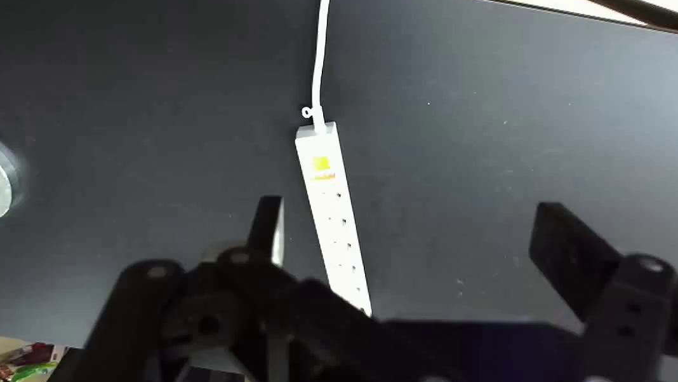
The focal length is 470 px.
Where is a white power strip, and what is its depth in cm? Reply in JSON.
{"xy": [318, 144], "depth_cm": 56.4}
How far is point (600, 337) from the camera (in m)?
0.082
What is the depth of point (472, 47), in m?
0.534
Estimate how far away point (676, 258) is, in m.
0.662
